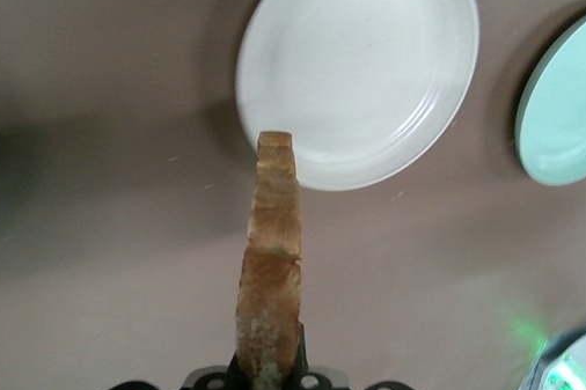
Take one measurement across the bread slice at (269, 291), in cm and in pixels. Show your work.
Physical size ~ 1.7 cm
Endpoints: (238, 290), (300, 292)
Apparent size = sqrt((300 - 238)**2 + (292 - 290)**2) = 62 px
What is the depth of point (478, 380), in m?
0.745
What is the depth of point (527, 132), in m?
0.461
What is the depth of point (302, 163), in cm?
36.7
